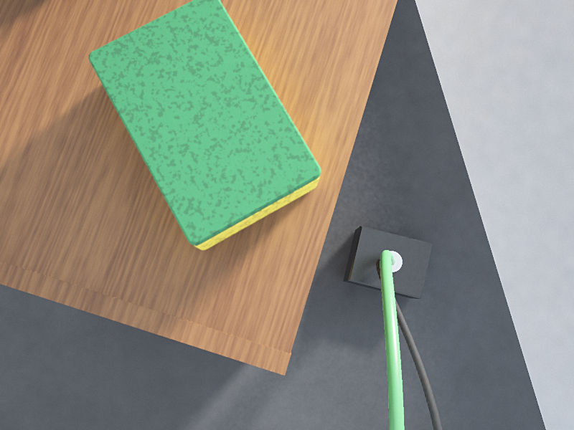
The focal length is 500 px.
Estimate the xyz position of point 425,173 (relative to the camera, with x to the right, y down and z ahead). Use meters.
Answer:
(0.194, -0.058, 0.701)

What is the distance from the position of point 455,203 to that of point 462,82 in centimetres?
77.5

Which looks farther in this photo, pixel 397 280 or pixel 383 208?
pixel 383 208

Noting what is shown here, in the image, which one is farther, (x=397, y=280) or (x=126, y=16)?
(x=397, y=280)

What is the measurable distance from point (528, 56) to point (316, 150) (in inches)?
37.04

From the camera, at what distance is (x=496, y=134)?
4.053ft

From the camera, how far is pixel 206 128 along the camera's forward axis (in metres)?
0.247

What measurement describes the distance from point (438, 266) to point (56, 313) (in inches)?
20.33

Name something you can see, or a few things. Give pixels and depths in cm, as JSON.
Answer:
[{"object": "sponge", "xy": [205, 121], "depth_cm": 24.8}]

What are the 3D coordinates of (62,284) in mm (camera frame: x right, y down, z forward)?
(-119, 37, 264)

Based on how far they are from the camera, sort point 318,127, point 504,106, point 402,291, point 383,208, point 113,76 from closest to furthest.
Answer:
1. point 113,76
2. point 318,127
3. point 402,291
4. point 383,208
5. point 504,106

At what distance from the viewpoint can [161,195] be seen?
27.3 centimetres

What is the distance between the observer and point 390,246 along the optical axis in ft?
2.075

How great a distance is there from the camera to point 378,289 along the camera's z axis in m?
0.663

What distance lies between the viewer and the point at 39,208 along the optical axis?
0.887ft

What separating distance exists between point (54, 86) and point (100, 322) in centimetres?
45.2

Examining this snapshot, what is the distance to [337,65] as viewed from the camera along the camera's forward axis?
28.6 centimetres

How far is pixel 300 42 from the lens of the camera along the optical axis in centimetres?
28.8
